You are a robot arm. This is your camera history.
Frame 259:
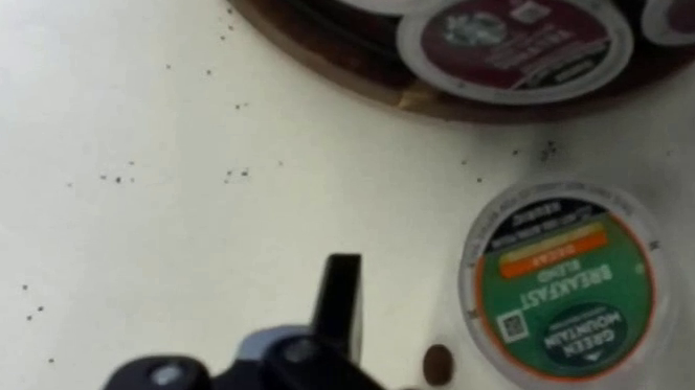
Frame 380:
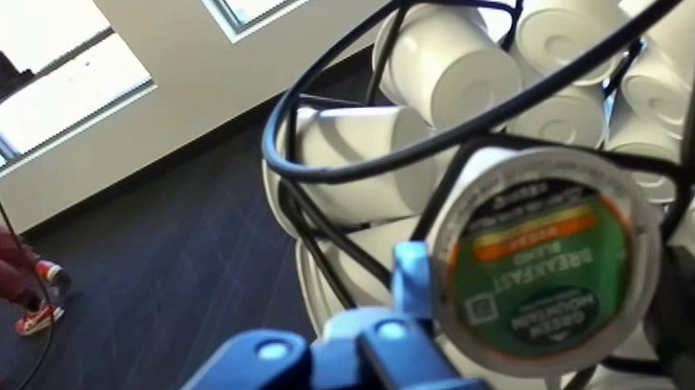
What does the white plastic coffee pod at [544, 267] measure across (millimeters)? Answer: 47 millimetres
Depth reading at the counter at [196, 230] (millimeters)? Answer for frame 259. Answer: 204 millimetres
